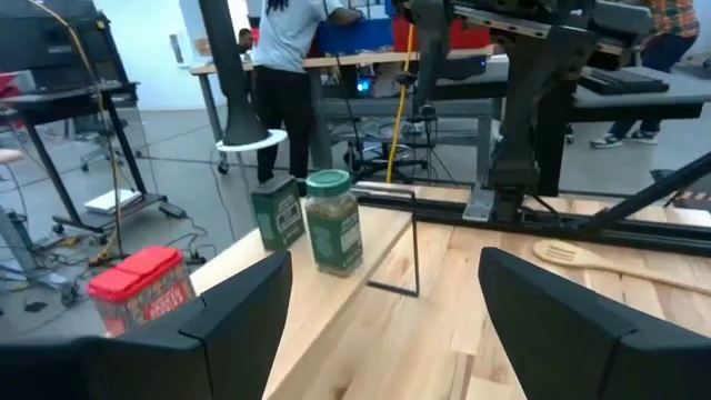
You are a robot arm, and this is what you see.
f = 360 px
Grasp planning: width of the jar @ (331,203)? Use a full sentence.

Width-wise, the jar @ (331,203) comes in at 5.2 centimeters.

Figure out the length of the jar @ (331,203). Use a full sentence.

The longest visible dimension of the jar @ (331,203) is 11.4 centimeters.

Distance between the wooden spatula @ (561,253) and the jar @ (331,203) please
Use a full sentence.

The real-world distance between the wooden spatula @ (561,253) and the jar @ (331,203) is approximately 46.3 centimeters.

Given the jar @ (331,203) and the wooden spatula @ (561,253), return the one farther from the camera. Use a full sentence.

Of the pair the jar @ (331,203) and the wooden spatula @ (561,253), the one farther out is the wooden spatula.

